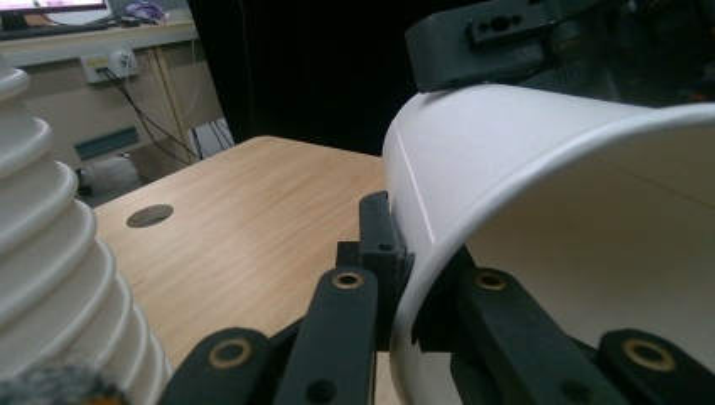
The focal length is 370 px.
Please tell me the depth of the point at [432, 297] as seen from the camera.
0.081 m
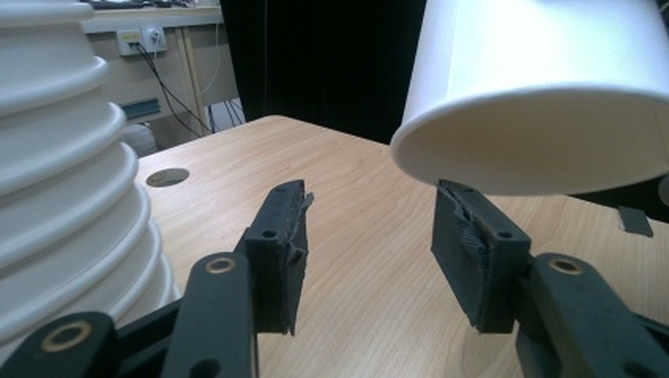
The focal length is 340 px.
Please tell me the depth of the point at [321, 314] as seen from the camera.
0.238 m
